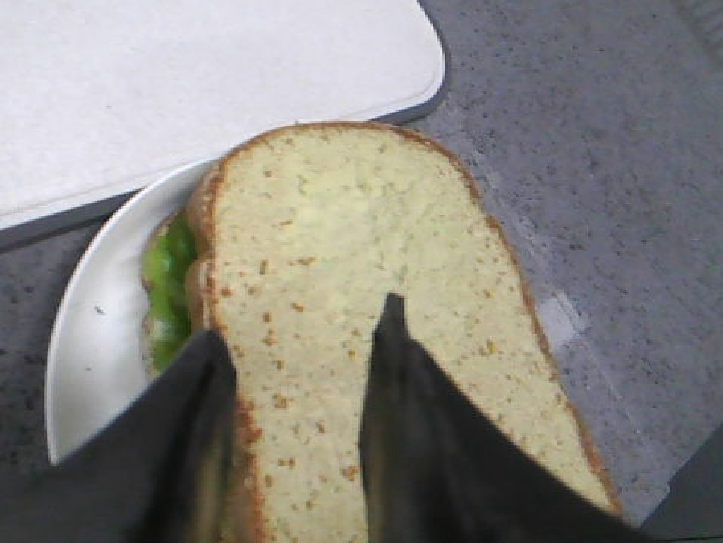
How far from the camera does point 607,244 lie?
0.399 metres

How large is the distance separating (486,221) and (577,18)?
27.0cm

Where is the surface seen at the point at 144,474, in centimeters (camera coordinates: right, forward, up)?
(-2.3, 7.8, -2.1)

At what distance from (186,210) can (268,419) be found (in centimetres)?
7.9

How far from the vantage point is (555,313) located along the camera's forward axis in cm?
36.0

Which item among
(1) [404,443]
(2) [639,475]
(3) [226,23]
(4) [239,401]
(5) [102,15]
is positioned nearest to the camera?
(1) [404,443]

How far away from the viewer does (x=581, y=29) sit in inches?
18.25

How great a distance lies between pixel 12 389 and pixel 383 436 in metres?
0.155

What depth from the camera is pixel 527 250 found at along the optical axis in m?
0.364

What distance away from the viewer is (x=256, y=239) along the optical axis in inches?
8.54

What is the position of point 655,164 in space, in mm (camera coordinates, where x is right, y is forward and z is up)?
(174, 451, 64)

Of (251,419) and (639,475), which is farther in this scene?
(639,475)

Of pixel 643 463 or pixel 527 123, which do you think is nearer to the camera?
pixel 643 463

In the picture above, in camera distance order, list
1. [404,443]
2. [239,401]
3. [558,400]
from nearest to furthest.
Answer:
1. [404,443]
2. [239,401]
3. [558,400]

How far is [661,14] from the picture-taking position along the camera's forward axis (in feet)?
1.726

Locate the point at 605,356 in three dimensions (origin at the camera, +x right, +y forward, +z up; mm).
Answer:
(116, 367, -40)

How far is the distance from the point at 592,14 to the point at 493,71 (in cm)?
12.0

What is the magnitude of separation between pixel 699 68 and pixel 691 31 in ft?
0.118

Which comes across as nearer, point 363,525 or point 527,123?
point 363,525

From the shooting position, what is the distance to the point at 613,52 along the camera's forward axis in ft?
1.555

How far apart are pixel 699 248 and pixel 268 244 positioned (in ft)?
1.033

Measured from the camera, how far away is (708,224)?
0.458 meters

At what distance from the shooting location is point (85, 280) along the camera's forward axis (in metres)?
0.224
